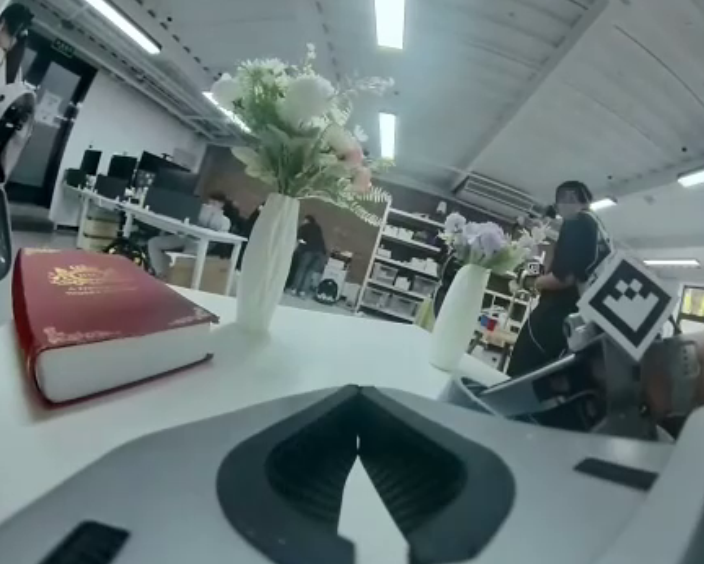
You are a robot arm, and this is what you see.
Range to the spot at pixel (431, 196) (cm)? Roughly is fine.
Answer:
About 435 centimetres from the camera.
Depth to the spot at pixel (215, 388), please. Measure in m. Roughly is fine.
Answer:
0.21 metres or so.
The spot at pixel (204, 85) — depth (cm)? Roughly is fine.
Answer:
Approximately 266 centimetres.
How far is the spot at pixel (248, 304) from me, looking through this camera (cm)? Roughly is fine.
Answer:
I'd estimate 35 centimetres.
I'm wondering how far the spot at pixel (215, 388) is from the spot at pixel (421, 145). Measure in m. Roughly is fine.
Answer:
Around 4.14 metres.
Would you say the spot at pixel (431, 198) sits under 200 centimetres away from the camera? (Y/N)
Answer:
N
